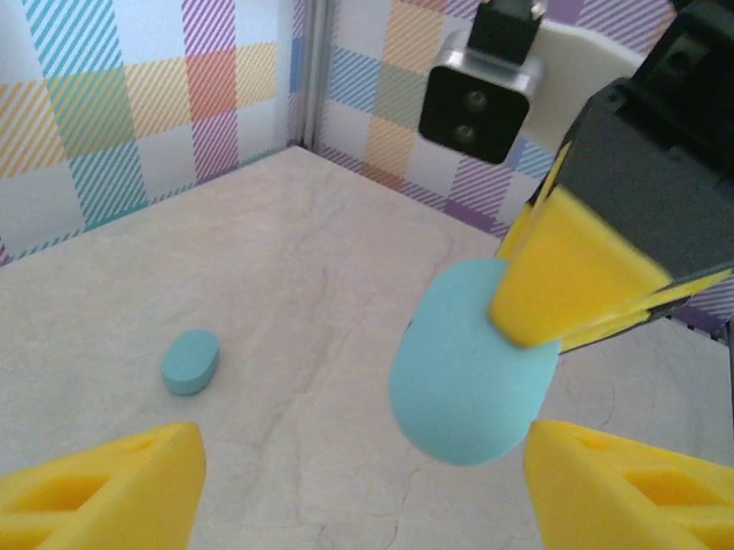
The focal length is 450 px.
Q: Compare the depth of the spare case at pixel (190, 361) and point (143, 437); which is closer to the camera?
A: point (143, 437)
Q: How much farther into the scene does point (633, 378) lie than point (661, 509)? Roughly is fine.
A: 43 cm
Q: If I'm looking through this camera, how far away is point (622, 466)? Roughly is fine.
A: 7 cm
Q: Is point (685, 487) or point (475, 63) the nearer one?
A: point (685, 487)
